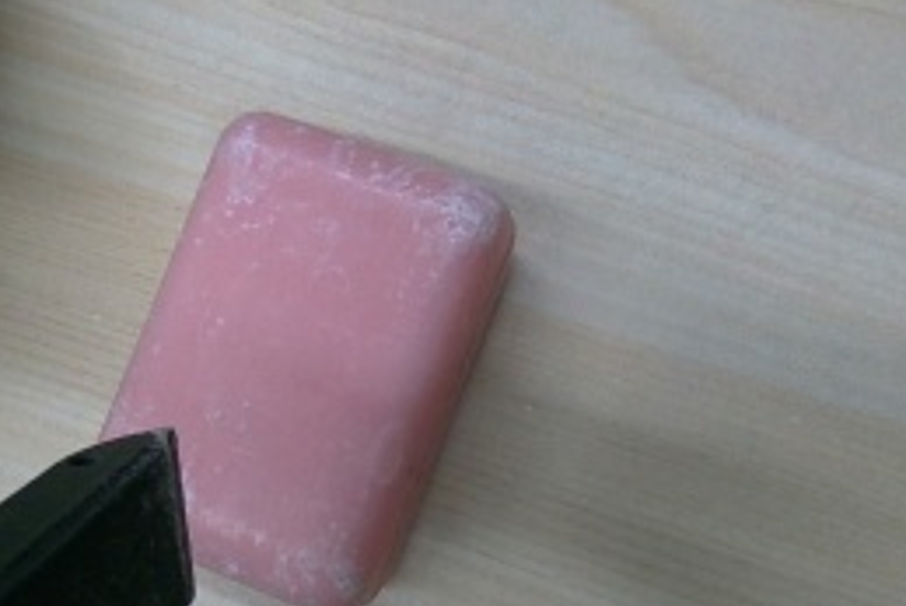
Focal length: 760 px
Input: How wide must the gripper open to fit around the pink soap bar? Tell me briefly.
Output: The pink soap bar is approximately 2.1 inches in width.
